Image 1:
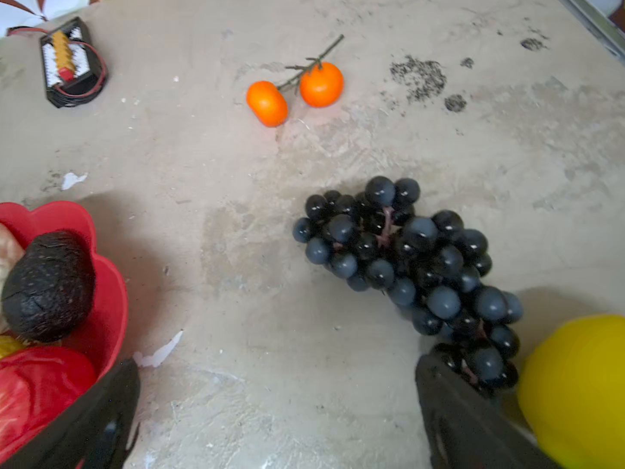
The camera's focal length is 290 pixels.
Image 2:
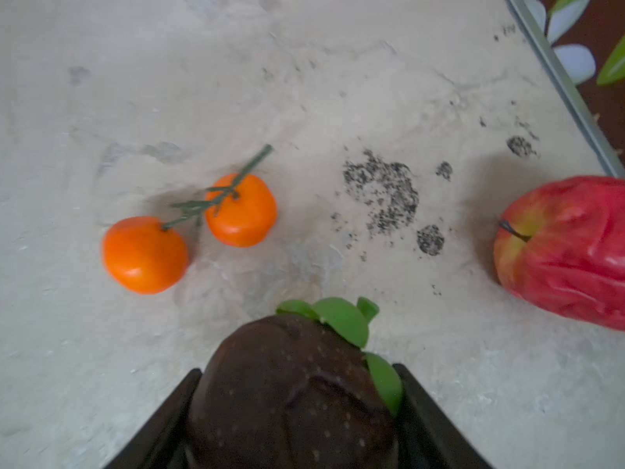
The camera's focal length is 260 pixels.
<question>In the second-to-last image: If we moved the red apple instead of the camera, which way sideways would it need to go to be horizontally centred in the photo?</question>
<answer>Right</answer>
